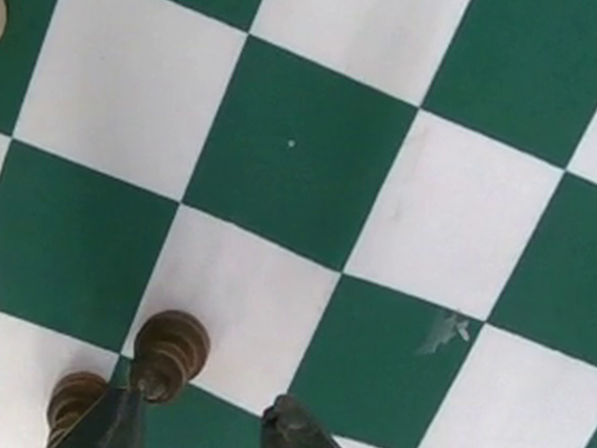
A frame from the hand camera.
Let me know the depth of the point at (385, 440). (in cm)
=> 21.3
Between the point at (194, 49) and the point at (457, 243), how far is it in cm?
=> 6.9
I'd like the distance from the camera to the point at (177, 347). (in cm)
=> 18.7
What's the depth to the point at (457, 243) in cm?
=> 20.2
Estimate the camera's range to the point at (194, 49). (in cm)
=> 18.5
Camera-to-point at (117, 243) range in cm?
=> 19.3
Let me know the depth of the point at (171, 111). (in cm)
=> 18.7
